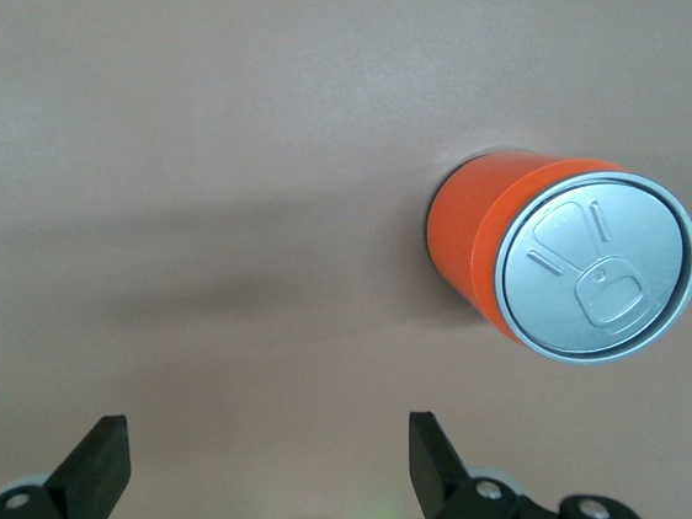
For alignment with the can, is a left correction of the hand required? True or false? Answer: false
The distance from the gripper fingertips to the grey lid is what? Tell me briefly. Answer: Measured at the fingertips, my distance to the grey lid is 336 mm.
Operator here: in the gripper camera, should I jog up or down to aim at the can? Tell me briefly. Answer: Per the wrist feed, pointing the jaws at the can needs a move up.
